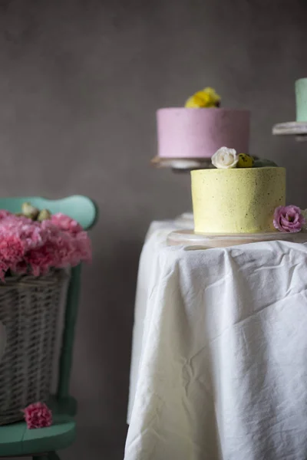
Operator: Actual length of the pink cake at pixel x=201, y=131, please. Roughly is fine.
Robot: 0.2 m
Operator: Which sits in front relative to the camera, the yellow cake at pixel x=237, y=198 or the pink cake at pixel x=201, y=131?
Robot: the yellow cake
